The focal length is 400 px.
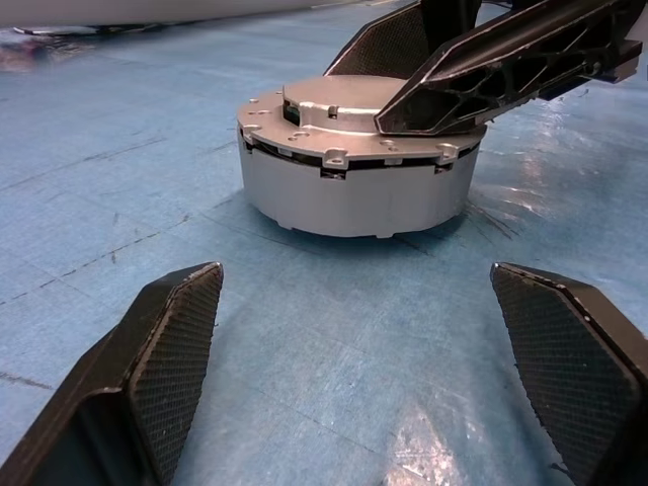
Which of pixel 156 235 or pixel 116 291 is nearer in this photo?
pixel 116 291

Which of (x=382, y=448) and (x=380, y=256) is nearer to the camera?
(x=382, y=448)

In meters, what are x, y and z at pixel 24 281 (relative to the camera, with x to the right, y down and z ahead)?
(-0.099, 0.011, 0.130)

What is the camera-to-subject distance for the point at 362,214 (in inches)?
4.94

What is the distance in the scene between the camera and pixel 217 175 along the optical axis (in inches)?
7.67

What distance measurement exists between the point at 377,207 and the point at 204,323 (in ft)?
0.205

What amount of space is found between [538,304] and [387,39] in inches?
5.13

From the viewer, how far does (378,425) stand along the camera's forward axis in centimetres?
9.2

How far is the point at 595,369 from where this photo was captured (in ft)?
0.211

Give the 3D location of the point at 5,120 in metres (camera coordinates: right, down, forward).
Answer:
(-0.207, -0.083, 0.255)

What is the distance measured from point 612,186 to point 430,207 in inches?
4.79

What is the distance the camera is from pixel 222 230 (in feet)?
0.513

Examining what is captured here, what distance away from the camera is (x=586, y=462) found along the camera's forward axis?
0.066m

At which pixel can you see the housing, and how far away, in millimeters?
(353, 187), 118 millimeters

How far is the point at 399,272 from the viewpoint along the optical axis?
13.6 cm

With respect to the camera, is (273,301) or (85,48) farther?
(85,48)

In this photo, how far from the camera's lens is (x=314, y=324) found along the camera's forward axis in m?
0.117

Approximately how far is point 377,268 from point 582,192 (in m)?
0.117
